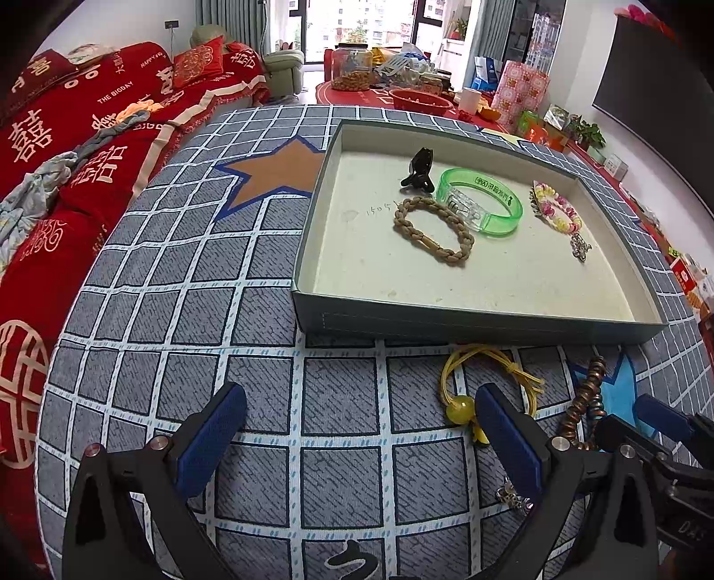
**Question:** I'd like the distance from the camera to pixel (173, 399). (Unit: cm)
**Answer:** Maybe 11.0 centimetres.

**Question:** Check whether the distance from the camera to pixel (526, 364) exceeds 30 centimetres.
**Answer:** no

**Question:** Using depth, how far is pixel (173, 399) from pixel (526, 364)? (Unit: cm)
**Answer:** approx 19.2 centimetres

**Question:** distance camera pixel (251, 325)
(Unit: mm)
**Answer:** 137 millimetres or so.

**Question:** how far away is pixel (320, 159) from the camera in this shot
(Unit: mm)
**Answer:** It's 237 millimetres away.

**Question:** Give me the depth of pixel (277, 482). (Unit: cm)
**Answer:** About 9.6 centimetres.

